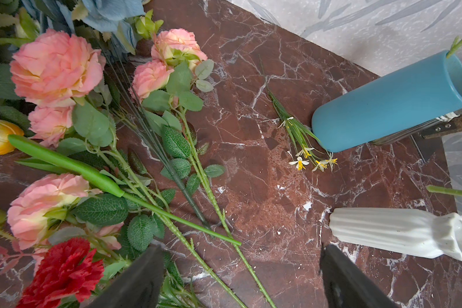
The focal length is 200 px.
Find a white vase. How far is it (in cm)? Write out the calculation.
Pixel: (403, 231)
Edges: (400, 252), (405, 209)
Size in the image = sqrt((405 - 400)**2 + (252 - 209)**2) = 43 px
True size ~ 5.8 cm
Distance = focal length * true size / size in the image = 200 * 5.8 / 43 = 27.0 cm
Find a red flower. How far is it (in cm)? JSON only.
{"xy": [68, 274], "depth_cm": 15.6}
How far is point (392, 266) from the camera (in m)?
0.426
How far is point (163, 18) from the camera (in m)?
0.343
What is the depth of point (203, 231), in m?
0.290
